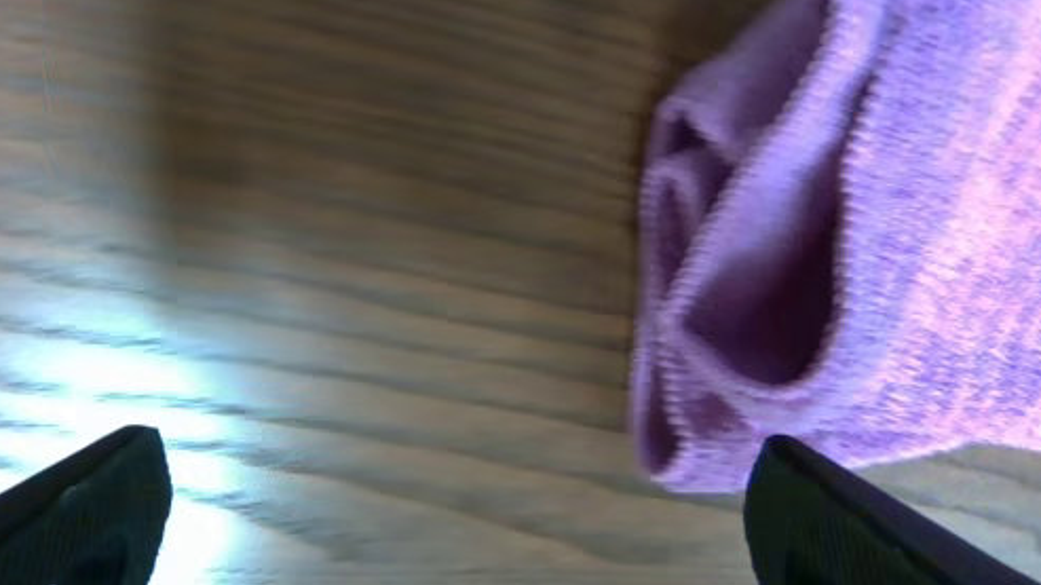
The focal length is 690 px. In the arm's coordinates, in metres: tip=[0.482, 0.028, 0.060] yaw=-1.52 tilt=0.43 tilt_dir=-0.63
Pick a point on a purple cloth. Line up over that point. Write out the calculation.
Purple cloth: pixel (881, 193)
Where the gripper would land: (367, 332)
Gap right in the image ≈ 0.091 m
Gap up in the image ≈ 0.035 m
Image right, in the arm's axes = (cos(yaw), sin(yaw)) = (cos(-1.52), sin(-1.52)) = (0.051, -0.999)
Image up, in the arm's axes = (-sin(yaw), cos(yaw)) = (0.999, 0.051)
Move = gap right × image right + gap up × image up = 0.091 × (0.051, -0.999) + 0.035 × (0.999, 0.051) = (0.040, -0.089) m
New position = tip + move = (0.482, 0.028) + (0.040, -0.089) = (0.522, -0.061) m
Length of the move = √(0.040² + (-0.089)²) = 0.098 m
Lined up already (within 0.02 m)? 0.098 ≥ 0.02, so no
